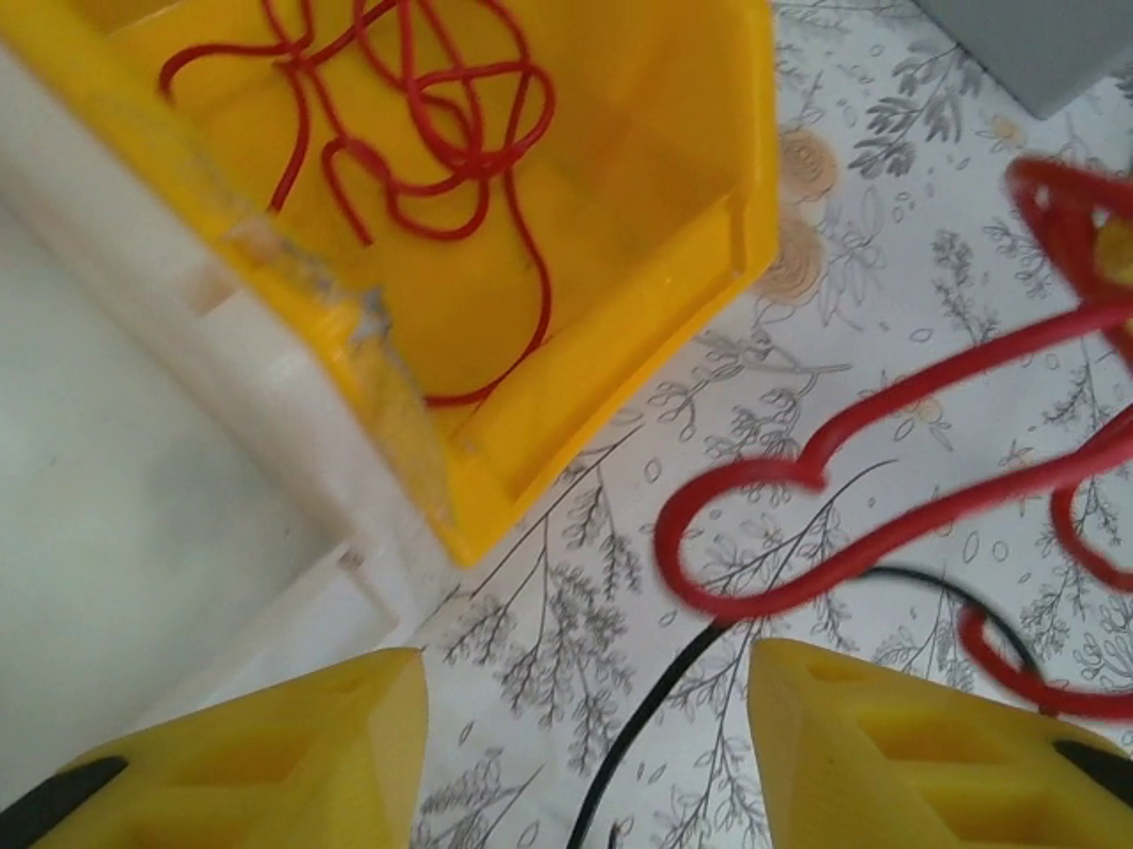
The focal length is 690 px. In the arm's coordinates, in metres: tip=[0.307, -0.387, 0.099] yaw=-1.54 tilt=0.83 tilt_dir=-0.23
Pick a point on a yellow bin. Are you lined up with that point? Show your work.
Yellow bin: pixel (709, 195)
Going straight down, the gripper lands at: (496, 676)
Offset right in the picture ≈ 0.045 m
Offset up in the picture ≈ 0.116 m
Picture right, in the arm's axes = (cos(yaw), sin(yaw)) = (cos(-1.54), sin(-1.54)) = (0.031, -1.000)
Picture up, in the arm's axes = (-sin(yaw), cos(yaw)) = (1.000, 0.031)
Move = offset right × picture right + offset up × picture up = 0.045 × (0.031, -1.000) + 0.116 × (1.000, 0.031) = (0.117, -0.041) m
Goal = tip + move = (0.307, -0.387) + (0.117, -0.041) = (0.424, -0.428) m
Length of the move = √(0.117² + (-0.041)²) = 0.124 m
Lined up (within 0.02 m)? 0.124 ≥ 0.02, so no
